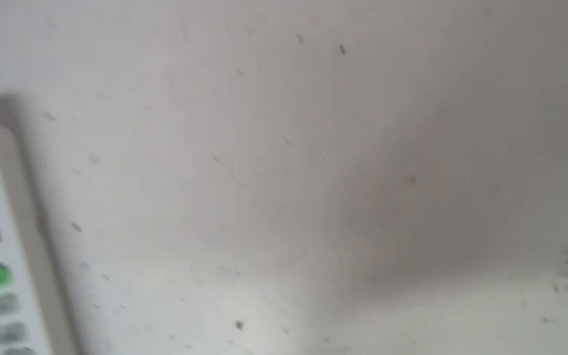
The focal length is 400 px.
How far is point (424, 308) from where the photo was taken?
13.9 cm

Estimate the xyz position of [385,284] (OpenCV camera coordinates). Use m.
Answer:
(0.037, 0.036, 0.141)

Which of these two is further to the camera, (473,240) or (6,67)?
(6,67)

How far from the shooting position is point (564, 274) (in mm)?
131

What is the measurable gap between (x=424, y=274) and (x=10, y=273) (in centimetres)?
14.9

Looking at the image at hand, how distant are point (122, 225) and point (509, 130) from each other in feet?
0.47

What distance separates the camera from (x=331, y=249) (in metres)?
0.14

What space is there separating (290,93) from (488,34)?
0.228 ft

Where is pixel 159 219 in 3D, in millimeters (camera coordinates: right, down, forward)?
(-47, 15, 152)

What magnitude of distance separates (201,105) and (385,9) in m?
0.07

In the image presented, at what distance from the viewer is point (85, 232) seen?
158mm

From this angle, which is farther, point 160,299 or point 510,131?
point 160,299

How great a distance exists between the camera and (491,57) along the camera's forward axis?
0.434ft

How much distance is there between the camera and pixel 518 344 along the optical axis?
13.4cm

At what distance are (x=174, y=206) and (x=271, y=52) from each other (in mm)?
65

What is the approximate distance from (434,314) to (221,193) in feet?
0.28

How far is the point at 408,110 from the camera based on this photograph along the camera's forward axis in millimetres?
137

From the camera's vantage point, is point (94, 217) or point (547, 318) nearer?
point (547, 318)

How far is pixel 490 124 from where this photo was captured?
13.3 cm

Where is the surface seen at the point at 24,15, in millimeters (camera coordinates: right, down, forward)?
(-100, -59, 158)

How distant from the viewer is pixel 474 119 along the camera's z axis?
134mm
